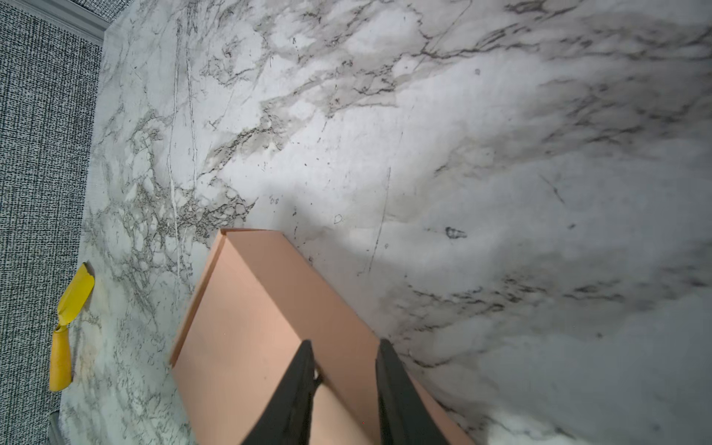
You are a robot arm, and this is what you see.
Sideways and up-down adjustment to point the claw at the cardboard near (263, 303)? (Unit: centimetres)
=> Left: 3.8 centimetres; up: 0.6 centimetres.
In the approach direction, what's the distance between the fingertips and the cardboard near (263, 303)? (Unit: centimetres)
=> 2.0 centimetres.
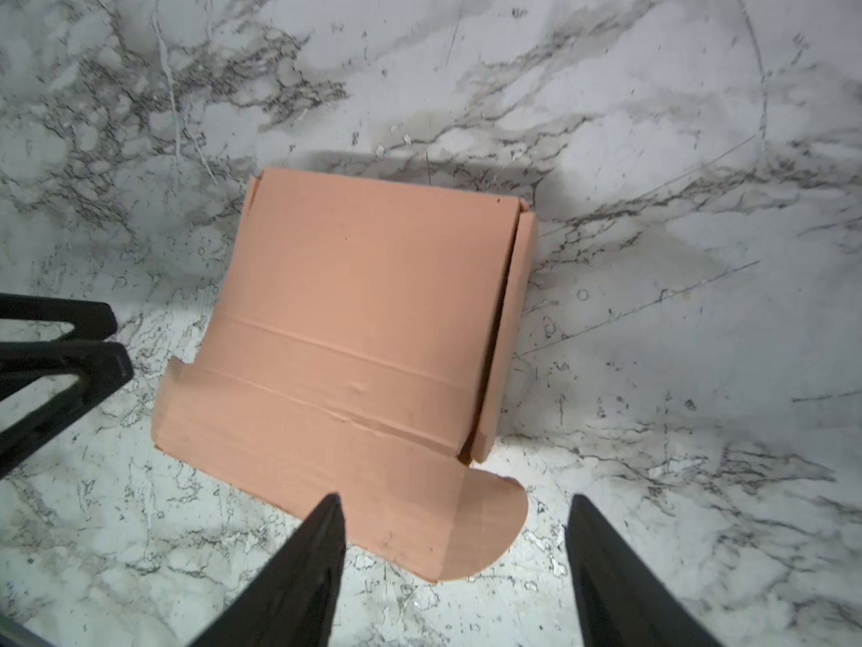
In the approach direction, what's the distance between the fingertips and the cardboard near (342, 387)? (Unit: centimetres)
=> 6.1 centimetres.
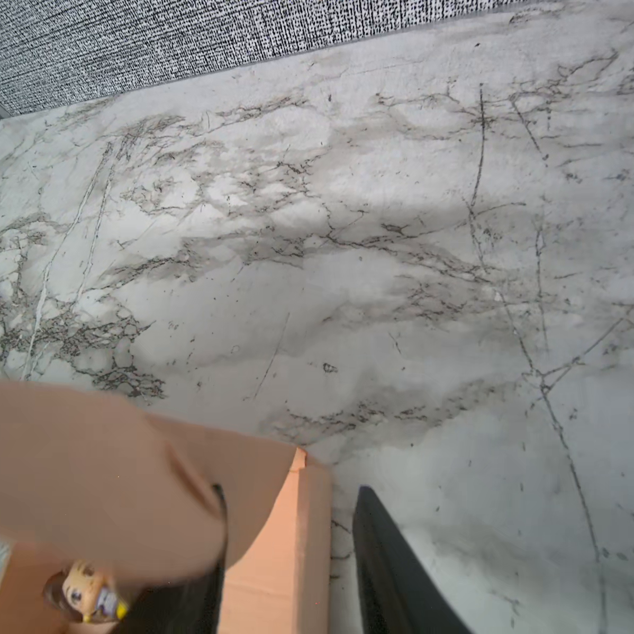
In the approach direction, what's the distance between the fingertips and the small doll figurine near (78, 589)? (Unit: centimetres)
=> 4.0 centimetres.
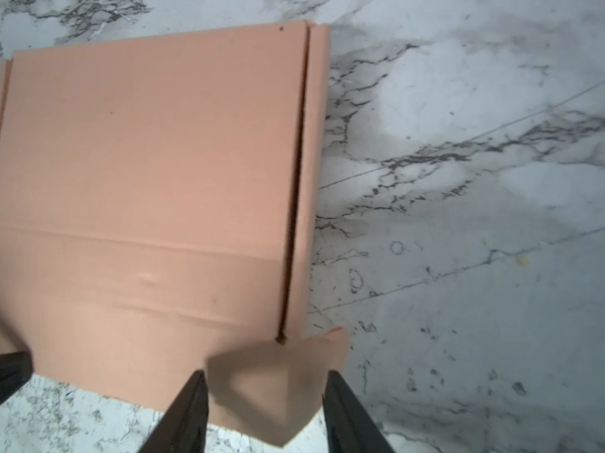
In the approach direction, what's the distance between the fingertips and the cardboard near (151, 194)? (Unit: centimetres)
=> 3.6 centimetres.
